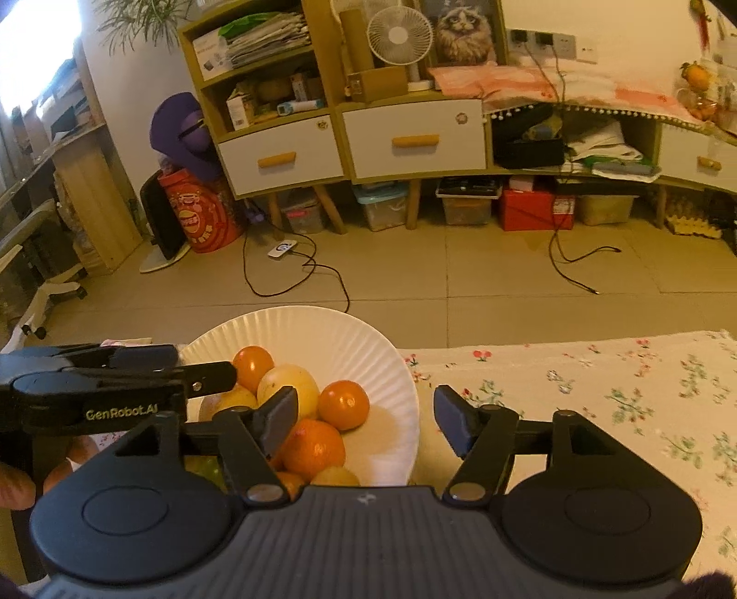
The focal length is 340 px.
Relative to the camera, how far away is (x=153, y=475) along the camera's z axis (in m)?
0.05

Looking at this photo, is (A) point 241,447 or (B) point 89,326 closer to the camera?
(A) point 241,447

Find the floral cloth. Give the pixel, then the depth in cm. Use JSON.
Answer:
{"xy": [599, 390], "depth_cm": 20.2}

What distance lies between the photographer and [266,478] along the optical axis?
2.40 inches

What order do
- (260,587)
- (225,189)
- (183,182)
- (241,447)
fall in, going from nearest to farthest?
1. (260,587)
2. (241,447)
3. (183,182)
4. (225,189)

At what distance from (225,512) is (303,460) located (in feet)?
0.44

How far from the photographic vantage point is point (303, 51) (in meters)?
0.66

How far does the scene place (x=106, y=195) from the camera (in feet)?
4.15

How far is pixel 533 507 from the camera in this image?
4.9 cm

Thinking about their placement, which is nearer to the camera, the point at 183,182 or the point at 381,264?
the point at 381,264

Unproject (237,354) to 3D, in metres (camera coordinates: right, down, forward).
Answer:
(-0.095, 0.030, 0.242)

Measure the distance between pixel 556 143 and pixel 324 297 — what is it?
2.391 feet

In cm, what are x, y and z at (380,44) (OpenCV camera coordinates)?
(4.2, -73.8, 72.8)

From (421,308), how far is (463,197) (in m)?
0.38

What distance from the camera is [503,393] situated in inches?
8.75

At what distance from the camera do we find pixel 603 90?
60.1 centimetres

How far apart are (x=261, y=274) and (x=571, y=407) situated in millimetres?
937

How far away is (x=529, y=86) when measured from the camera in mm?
646
